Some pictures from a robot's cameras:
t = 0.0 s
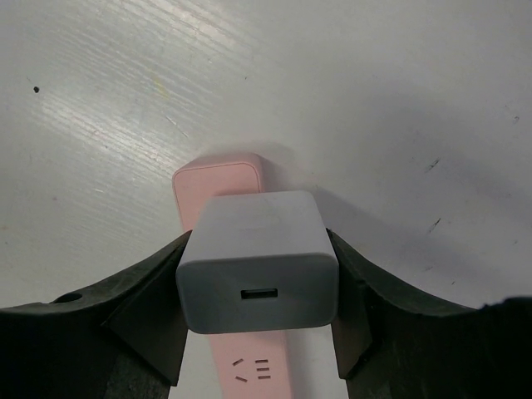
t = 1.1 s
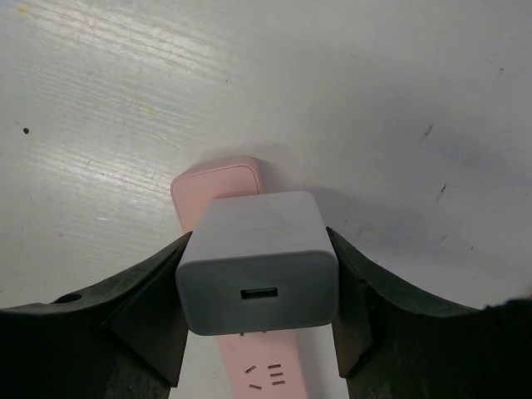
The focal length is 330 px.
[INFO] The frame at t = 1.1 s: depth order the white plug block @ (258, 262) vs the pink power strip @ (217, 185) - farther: pink power strip
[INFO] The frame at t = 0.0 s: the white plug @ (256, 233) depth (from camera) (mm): 119
